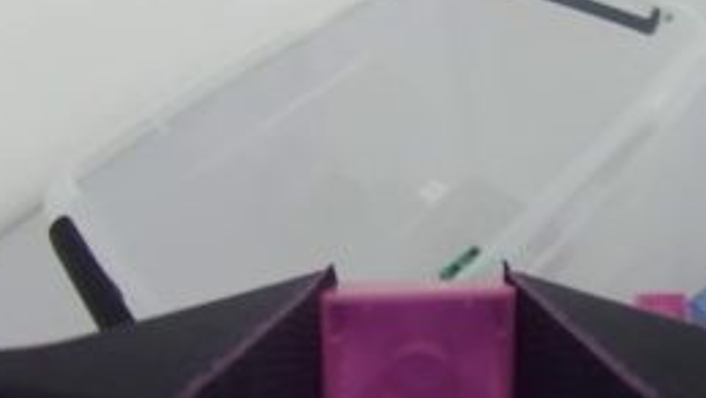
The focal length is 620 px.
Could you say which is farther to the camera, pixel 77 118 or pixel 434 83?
pixel 77 118

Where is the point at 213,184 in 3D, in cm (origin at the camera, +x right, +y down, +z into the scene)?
(-7.3, -0.7, 32.0)

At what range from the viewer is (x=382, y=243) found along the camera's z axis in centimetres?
43.0

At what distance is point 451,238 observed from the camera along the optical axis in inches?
16.51

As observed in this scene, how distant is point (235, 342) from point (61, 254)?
19.0 centimetres

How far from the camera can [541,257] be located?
0.653 ft

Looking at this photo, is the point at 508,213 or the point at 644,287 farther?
the point at 508,213

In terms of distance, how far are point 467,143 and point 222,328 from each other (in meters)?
0.405

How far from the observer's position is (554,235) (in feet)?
0.656

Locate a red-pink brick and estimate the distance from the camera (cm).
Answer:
(418, 372), 9.5 cm

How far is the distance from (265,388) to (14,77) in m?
0.514

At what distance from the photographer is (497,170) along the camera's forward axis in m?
0.450

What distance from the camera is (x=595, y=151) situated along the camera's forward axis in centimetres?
20.6

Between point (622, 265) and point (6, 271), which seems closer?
point (622, 265)

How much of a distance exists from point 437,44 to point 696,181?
217mm

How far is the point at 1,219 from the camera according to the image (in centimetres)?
52.8

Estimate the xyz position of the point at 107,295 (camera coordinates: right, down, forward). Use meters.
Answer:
(-0.086, 0.035, 0.203)

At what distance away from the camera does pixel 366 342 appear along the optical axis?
0.316ft
